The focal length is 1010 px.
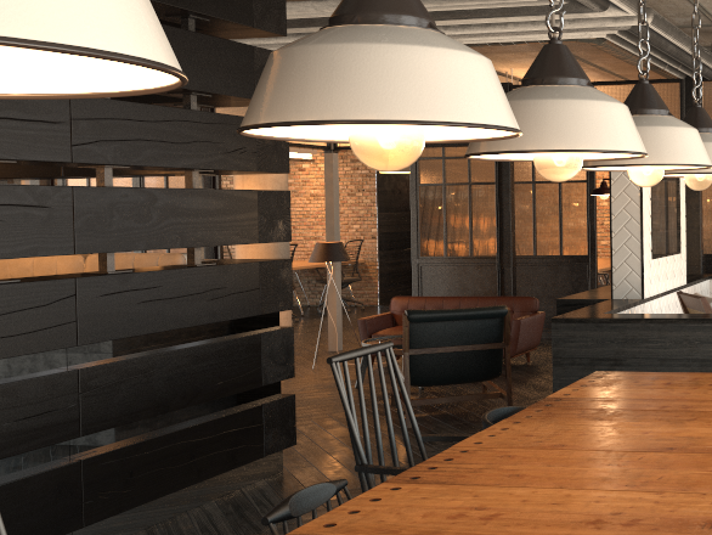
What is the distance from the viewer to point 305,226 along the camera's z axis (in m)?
17.3

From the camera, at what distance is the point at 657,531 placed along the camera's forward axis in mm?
2008

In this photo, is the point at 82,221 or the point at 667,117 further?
the point at 82,221

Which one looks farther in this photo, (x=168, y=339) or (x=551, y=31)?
(x=168, y=339)

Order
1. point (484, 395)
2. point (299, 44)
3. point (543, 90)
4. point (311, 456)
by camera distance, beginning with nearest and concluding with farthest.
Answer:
point (299, 44) → point (543, 90) → point (311, 456) → point (484, 395)

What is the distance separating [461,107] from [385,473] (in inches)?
77.8

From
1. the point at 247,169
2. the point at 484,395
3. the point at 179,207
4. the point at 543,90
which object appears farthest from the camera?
the point at 484,395

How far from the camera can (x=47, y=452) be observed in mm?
4939

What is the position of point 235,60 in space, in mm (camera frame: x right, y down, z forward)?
(-586, -1084, 5820)

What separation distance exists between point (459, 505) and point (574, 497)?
0.25 metres

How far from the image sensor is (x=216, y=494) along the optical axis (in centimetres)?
583

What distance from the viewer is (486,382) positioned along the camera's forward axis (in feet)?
26.2

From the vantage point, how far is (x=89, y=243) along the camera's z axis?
16.5 feet

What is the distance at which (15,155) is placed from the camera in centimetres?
471

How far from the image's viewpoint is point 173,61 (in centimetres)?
85

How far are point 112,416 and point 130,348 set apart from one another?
33 cm

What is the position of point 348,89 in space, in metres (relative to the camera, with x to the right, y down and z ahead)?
(-0.01, -0.21, 1.28)

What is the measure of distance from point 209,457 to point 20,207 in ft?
5.35

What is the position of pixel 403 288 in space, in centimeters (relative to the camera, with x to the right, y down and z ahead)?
(78, 35, 1742)

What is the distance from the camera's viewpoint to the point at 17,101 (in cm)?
472

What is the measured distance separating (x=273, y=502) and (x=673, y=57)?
4705mm

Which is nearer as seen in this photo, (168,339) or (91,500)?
(91,500)

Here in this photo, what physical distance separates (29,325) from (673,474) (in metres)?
3.08
